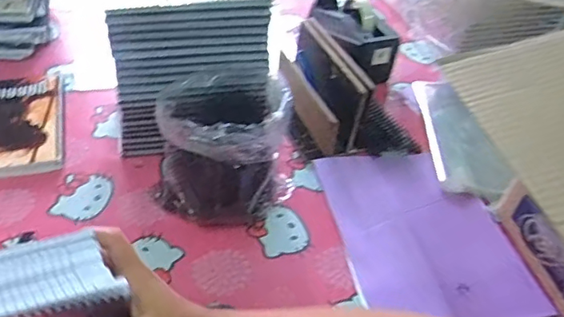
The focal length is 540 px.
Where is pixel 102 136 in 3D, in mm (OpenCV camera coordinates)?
(-265, -33, 781)

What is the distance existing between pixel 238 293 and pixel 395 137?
342 mm

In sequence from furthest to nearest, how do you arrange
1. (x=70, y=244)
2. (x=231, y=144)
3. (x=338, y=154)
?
(x=338, y=154) > (x=231, y=144) > (x=70, y=244)

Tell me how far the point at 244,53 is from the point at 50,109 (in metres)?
0.320

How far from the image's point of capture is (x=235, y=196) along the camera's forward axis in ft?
2.128

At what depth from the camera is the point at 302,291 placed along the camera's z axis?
0.635m

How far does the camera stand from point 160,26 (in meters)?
0.631

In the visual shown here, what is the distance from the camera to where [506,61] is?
533 millimetres

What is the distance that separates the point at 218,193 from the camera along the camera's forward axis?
642 mm

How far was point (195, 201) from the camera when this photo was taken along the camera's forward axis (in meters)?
0.651

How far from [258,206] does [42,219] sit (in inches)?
10.61

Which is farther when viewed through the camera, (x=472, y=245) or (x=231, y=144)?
(x=472, y=245)

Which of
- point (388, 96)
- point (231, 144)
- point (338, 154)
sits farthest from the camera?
point (388, 96)

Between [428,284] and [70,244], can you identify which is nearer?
[70,244]

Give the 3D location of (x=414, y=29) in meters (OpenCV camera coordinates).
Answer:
(0.251, -0.247, 1.042)

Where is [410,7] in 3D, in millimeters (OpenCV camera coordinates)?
(252, -300, 1077)

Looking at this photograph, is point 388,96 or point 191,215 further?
point 388,96

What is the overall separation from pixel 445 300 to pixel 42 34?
76.1 centimetres

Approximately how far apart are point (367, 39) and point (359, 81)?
0.155m

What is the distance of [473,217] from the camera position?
0.723 meters

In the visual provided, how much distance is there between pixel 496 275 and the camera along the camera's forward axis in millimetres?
667

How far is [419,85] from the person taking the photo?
921mm

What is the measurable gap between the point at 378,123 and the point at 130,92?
14.20 inches
